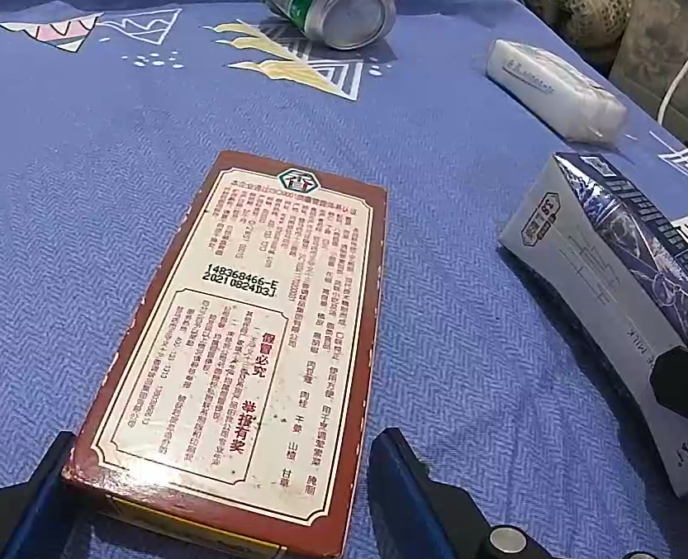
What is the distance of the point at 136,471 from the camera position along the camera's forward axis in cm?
8.7

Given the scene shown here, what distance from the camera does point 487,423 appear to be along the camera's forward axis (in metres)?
0.143

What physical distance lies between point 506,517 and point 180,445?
9.1 cm

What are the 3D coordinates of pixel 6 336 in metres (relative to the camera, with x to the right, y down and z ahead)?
(-0.097, 0.016, 0.123)

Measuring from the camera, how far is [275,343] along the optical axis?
0.114 meters

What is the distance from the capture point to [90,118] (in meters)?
0.209

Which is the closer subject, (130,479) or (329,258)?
(130,479)

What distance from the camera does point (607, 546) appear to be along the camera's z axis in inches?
4.93

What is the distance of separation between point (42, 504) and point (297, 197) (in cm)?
11.0

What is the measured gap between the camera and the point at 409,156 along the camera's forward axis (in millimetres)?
234

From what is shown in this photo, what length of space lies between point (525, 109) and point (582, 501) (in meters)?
0.264

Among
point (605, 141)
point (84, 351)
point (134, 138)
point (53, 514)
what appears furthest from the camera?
point (605, 141)

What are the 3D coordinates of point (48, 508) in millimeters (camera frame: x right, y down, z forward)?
(-53, 43, 75)

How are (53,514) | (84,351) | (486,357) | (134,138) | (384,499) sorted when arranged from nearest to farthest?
1. (53,514)
2. (384,499)
3. (84,351)
4. (486,357)
5. (134,138)

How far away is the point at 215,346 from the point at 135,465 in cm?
3.3

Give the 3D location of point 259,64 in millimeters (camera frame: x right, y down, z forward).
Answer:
(-45, -127, 279)

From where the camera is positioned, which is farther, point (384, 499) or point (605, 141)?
point (605, 141)

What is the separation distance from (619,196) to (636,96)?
22.99 inches

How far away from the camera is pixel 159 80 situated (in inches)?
9.67

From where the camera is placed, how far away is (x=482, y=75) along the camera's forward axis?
0.347 m

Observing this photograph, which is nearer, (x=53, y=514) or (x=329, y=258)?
(x=53, y=514)

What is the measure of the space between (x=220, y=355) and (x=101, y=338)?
4.7 cm

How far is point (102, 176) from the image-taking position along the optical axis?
0.588 feet
